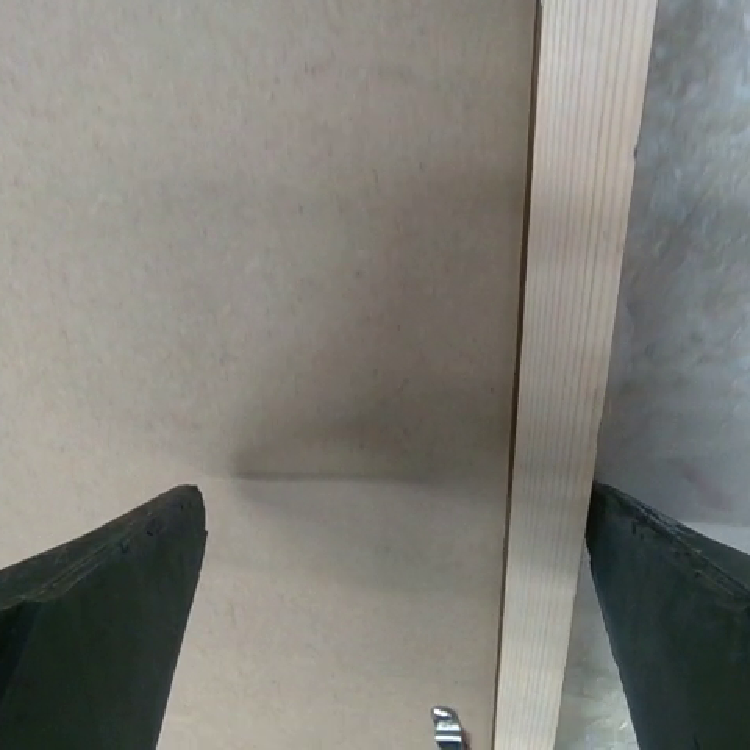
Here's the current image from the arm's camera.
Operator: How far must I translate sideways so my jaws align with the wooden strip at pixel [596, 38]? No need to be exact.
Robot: 3 cm to the right
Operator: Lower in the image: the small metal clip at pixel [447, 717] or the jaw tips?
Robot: The small metal clip at pixel [447, 717]
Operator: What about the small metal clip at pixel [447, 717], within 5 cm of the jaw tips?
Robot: No
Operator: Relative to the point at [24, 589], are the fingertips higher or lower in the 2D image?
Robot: Higher
